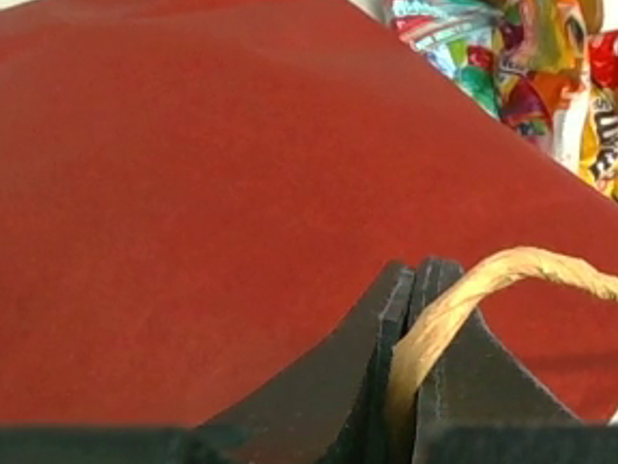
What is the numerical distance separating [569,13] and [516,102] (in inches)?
2.72

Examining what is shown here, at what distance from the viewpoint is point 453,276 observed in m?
0.132

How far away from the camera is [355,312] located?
11.7 centimetres

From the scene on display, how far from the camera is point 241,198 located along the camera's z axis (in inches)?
9.27

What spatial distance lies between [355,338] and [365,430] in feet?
0.087

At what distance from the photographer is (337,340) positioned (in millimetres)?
106

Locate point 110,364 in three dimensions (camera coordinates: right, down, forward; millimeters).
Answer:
(-43, 29, 199)

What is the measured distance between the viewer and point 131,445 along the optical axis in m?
0.035

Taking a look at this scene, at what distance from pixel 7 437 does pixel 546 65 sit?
51.9 centimetres

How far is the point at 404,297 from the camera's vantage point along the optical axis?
12.3 cm

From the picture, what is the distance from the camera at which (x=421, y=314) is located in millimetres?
113

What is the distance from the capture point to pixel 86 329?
20.6 cm

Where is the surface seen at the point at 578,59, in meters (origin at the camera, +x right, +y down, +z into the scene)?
(0.169, -0.108, 0.506)

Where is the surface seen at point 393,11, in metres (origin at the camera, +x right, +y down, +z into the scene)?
(0.053, -0.138, 0.521)

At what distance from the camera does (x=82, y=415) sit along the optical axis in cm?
19.1
